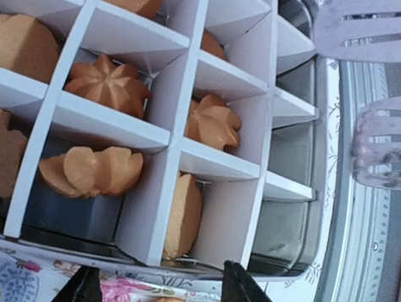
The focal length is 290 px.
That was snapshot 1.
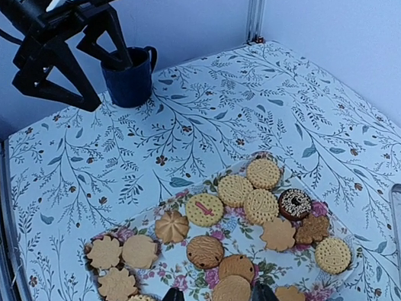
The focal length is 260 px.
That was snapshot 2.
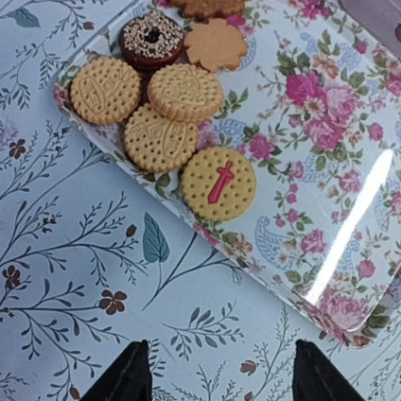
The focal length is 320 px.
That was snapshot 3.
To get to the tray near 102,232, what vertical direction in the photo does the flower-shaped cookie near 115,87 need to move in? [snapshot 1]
down
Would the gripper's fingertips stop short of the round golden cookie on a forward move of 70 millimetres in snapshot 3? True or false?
true
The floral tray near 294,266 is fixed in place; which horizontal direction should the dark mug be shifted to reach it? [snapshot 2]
right
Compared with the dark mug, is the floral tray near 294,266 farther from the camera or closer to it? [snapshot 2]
closer
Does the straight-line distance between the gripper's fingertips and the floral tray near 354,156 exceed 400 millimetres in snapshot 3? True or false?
false
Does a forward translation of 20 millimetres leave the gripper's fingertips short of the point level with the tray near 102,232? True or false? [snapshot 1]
true
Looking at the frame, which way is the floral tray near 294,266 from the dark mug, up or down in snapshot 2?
down
